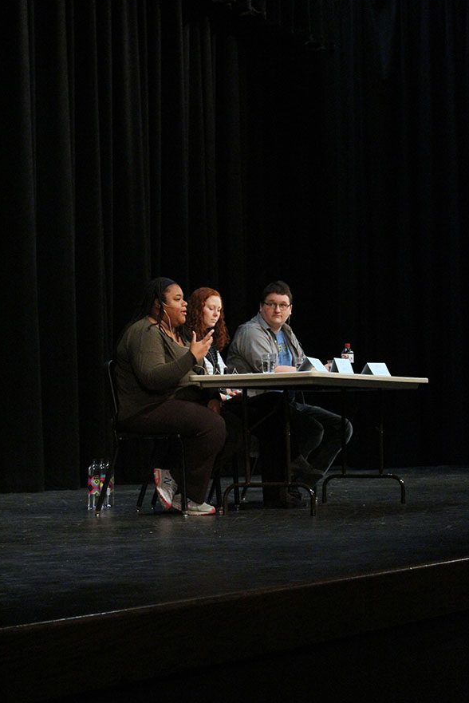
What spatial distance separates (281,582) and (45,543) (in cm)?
197

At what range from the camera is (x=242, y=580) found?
13.9 ft

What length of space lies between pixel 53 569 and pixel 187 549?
77cm

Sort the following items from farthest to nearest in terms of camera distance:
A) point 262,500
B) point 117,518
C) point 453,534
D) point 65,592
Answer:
1. point 262,500
2. point 117,518
3. point 453,534
4. point 65,592

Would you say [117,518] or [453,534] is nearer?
[453,534]

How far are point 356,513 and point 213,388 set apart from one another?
3.56 ft

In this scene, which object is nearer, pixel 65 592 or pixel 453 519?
pixel 65 592

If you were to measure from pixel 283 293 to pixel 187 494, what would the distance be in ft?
5.68

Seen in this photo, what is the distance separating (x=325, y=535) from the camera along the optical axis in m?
6.02

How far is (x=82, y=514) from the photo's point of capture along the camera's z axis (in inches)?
306

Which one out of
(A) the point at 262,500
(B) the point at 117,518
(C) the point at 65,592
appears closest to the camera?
(C) the point at 65,592

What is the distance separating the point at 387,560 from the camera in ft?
15.5

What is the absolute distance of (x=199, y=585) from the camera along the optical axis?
13.4 feet

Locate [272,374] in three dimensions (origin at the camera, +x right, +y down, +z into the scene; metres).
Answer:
(0.13, 0.08, 7.39)

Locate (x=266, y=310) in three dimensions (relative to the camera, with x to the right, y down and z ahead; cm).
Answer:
(14, -18, 922)

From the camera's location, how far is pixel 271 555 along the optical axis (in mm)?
5093

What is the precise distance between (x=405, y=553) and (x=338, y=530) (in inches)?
52.8

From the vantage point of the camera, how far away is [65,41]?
10.4 meters

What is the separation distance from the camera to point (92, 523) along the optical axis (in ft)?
23.3

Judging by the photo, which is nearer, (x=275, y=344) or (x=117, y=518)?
(x=117, y=518)

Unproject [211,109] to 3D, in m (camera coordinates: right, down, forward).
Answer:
(-0.14, -1.45, 12.52)

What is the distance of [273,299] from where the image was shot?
30.0 ft

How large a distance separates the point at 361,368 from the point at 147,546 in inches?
323
